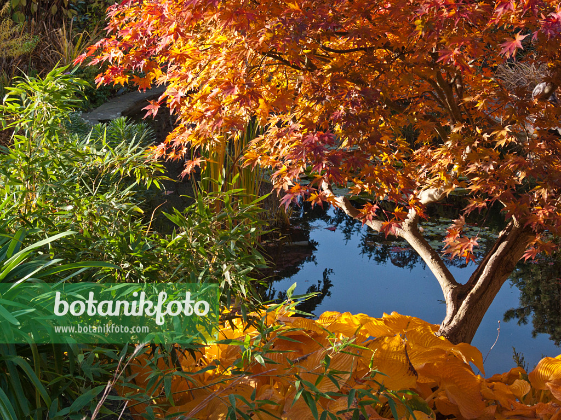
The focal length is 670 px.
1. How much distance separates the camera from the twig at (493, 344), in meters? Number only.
2.78
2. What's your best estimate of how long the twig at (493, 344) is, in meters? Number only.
0.23
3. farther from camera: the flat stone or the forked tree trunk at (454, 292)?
flat stone
